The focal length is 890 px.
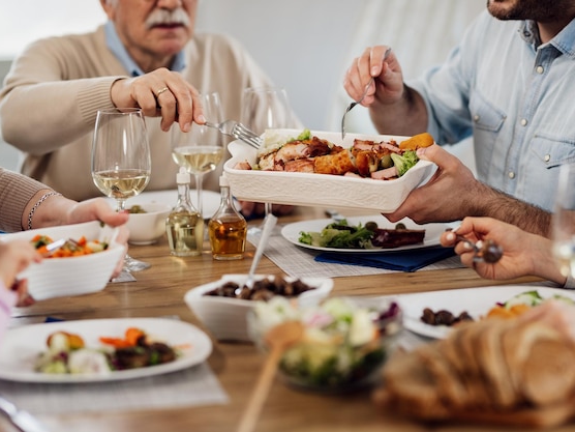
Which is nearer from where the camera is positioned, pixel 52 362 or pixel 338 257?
pixel 52 362

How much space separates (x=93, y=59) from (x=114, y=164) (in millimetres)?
1402

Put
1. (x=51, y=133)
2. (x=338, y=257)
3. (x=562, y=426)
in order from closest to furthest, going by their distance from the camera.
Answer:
1. (x=562, y=426)
2. (x=338, y=257)
3. (x=51, y=133)

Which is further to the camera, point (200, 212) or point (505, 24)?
point (505, 24)

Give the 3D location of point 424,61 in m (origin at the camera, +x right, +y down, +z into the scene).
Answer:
(0.68, -0.76, 4.42)

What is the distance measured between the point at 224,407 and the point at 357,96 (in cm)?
140

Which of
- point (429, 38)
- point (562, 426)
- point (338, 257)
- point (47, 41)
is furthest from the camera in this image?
point (429, 38)

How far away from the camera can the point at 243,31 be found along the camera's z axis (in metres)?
5.12

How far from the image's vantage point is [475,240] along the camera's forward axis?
1798 mm

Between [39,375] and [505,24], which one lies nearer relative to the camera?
[39,375]

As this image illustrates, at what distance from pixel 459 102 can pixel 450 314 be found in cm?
157

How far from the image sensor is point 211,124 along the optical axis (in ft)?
7.20

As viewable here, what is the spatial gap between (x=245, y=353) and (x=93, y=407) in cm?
28

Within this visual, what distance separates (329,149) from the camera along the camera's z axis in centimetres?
201

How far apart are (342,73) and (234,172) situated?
9.23ft

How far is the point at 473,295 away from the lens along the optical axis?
163 cm

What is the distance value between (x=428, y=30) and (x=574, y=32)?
7.04 ft

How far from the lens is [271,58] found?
5250 millimetres

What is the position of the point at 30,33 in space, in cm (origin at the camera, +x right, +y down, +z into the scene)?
(-141, -100, 488)

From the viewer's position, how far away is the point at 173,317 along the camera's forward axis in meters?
1.59

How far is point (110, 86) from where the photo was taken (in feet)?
7.82

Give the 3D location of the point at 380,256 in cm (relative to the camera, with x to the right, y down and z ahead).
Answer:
(21, 9, 199)

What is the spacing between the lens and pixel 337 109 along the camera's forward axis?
175 inches
